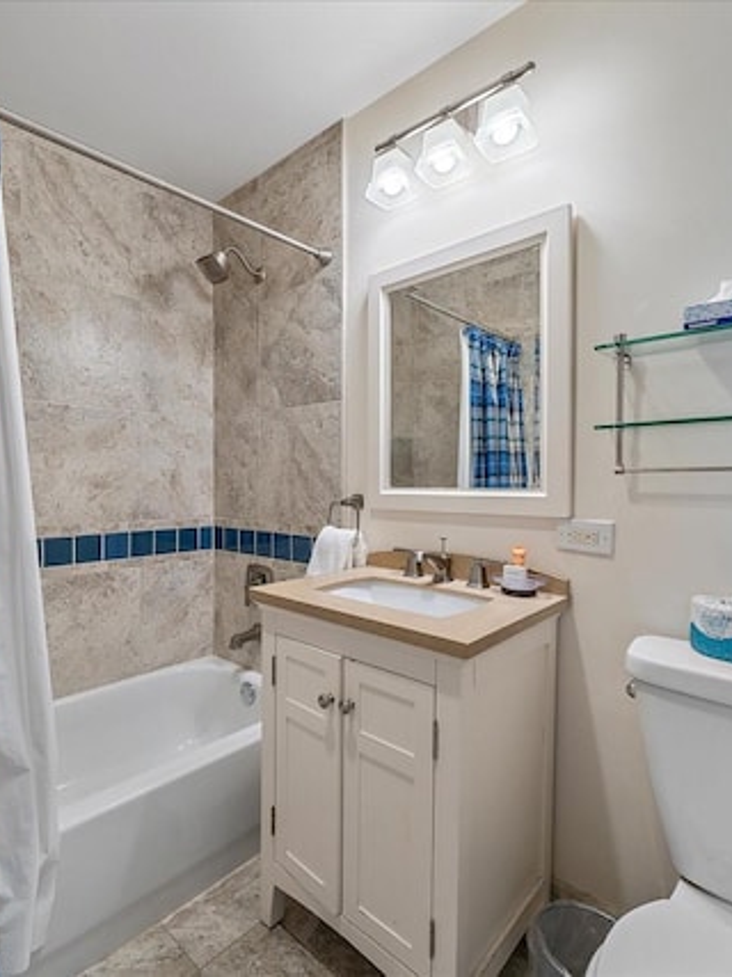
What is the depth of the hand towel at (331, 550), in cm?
168.2
